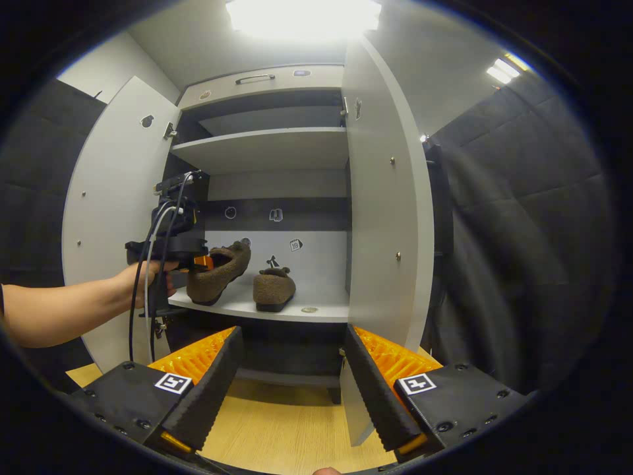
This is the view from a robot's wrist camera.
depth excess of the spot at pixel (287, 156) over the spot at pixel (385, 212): 34.6 cm
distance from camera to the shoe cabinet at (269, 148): 50.6 cm
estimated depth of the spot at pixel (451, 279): 88.3 cm
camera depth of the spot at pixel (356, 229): 35.9 cm
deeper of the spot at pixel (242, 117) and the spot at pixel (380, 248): The spot at pixel (242, 117)
